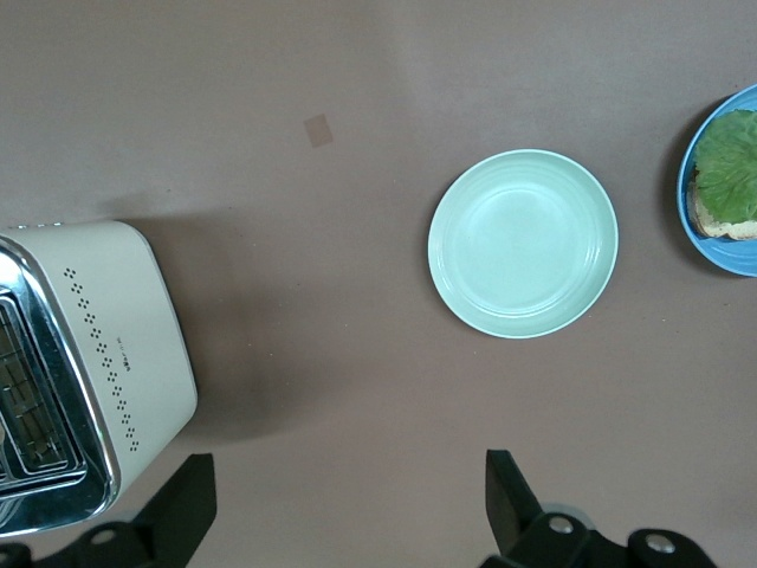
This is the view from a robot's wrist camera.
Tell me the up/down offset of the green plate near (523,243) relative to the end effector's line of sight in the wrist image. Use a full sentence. In the wrist view, the vertical jog that puts the tool tip in line with the green plate is 8 cm up.
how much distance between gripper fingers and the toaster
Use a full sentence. From the end effector fingertips to the toaster it is 32 cm.
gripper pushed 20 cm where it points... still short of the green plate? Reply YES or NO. YES
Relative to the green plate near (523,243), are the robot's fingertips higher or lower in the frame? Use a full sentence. In the frame, the robot's fingertips appear lower than the green plate near (523,243).
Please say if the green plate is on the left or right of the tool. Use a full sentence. With the gripper as reference, the green plate sits to the right.
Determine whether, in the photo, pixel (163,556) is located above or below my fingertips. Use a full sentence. In the photo, pixel (163,556) is below the fingertips.
